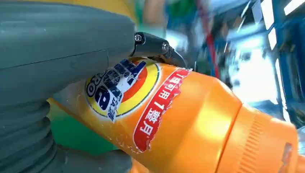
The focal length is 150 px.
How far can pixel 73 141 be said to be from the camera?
315 mm

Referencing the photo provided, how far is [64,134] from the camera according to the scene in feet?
1.00
